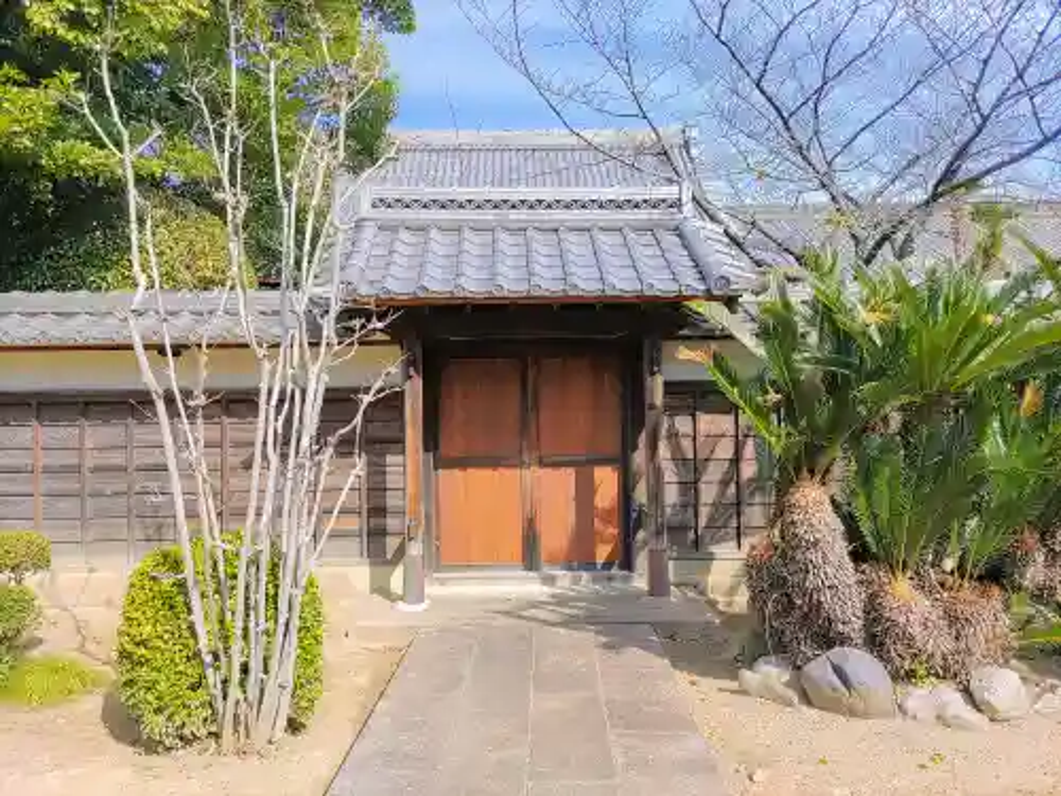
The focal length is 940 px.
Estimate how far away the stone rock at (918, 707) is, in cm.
543.0
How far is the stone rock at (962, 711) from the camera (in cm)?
535.9
